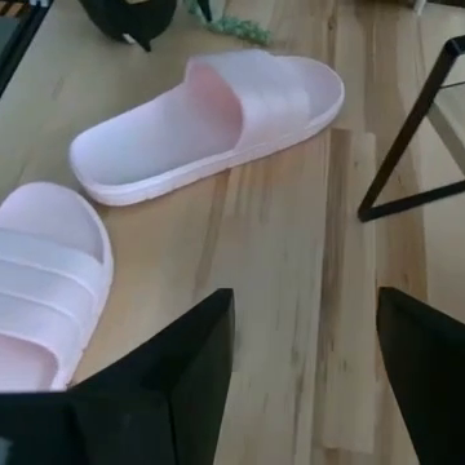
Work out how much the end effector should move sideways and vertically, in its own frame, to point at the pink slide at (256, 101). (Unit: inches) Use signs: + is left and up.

[+0.9, +1.5]

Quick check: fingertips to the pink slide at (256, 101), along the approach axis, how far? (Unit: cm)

25.8

